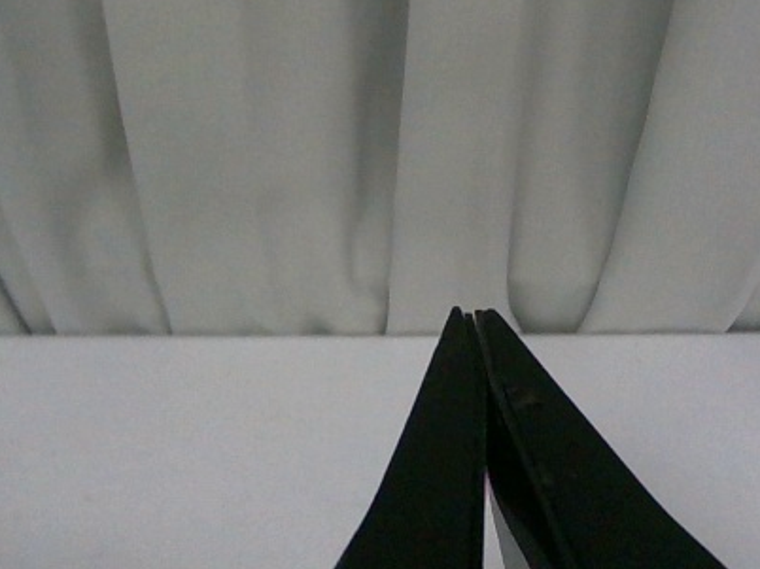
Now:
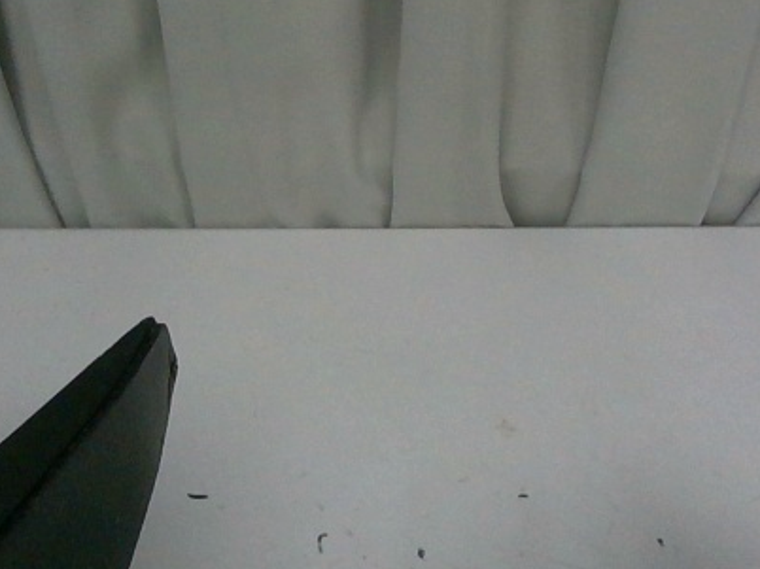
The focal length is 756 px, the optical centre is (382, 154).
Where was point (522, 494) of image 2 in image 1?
out of view
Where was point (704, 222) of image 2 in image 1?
[731, 329]
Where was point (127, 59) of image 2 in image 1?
[90, 166]
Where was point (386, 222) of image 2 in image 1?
[381, 329]
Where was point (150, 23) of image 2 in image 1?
[115, 129]
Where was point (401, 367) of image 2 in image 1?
hidden
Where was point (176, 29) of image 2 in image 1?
[143, 141]
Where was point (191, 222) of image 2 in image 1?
[167, 329]
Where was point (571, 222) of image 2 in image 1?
[585, 328]
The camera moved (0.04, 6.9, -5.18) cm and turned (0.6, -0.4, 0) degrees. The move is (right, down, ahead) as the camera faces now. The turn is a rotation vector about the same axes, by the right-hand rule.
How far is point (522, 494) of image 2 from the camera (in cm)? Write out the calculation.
Match in image 1: out of view, so can't triangulate
Estimated depth ≈ 35.7 cm
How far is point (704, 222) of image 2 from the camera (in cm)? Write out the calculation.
Match in image 1: (731, 329)
Lens distortion: small
Without the rotation = (731, 329) rotated by (-0.6, 0.4, 0) degrees = (738, 338)
Disparity in y = 338 − 222 = 116 px
Pixels from centre = 338 − 154 = 184 px
Depth = (focal length × move down − pixels from centre × move ahead) ÷ disparity = (756 × 6.9 − 184 × (-5.18)) ÷ 116 = (5216.4 − (-953.12)) ÷ 116 = 6169.52 ÷ 116 = 53.2 cm
